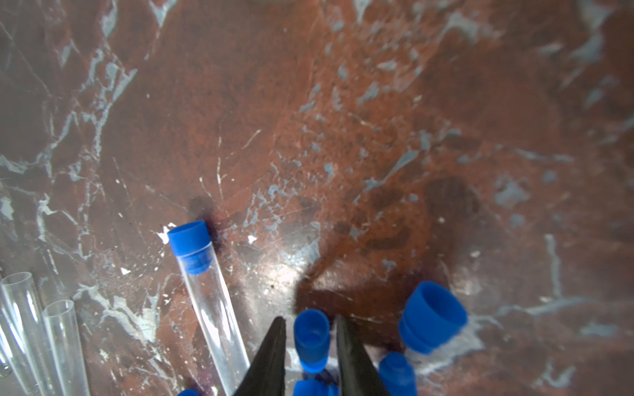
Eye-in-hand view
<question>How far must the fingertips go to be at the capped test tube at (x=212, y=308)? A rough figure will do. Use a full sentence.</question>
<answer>The distance from the fingertips to the capped test tube at (x=212, y=308) is 5 centimetres.</answer>
